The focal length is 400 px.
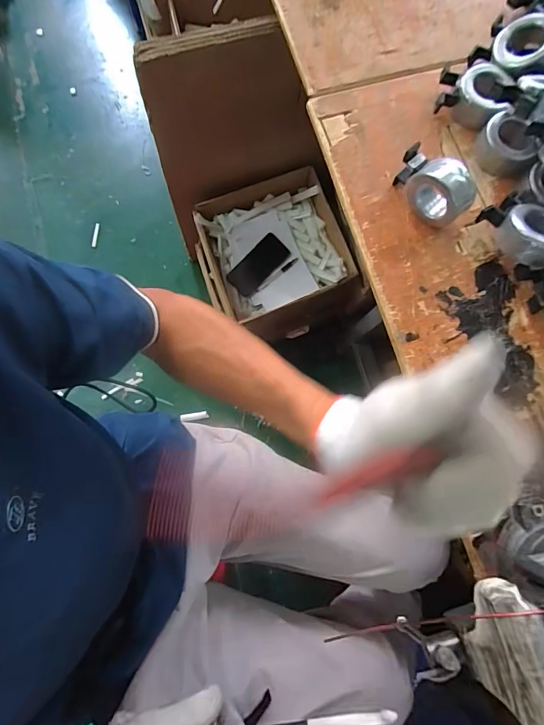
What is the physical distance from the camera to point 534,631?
316 millimetres

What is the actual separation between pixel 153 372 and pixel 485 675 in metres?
0.483

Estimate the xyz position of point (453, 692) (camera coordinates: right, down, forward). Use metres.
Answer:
(0.373, 0.681, 0.912)

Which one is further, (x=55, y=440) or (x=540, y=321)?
(x=540, y=321)

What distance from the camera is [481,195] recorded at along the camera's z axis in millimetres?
520

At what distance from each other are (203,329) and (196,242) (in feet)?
2.732

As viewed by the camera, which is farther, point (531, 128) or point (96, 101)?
point (96, 101)

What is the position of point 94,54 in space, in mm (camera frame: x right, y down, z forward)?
(-701, -1214, 1462)

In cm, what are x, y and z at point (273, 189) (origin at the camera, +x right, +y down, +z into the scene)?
(0.1, -45.3, 101.5)

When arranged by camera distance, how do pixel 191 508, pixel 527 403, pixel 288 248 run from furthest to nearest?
pixel 288 248 > pixel 191 508 > pixel 527 403

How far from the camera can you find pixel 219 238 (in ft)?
3.312

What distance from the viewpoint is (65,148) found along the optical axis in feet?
4.418

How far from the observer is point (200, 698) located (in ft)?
1.189

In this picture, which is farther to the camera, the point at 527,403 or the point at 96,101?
the point at 96,101

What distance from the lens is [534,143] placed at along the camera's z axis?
1.608ft

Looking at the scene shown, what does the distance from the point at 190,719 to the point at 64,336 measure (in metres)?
0.330

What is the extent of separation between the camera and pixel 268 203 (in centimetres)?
102.7

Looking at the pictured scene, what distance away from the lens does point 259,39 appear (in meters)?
0.623

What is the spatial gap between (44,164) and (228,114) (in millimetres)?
973

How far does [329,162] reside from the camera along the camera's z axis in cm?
51.2

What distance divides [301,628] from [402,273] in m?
0.497

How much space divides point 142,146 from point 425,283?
4.277ft

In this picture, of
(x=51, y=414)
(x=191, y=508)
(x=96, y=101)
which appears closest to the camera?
(x=51, y=414)
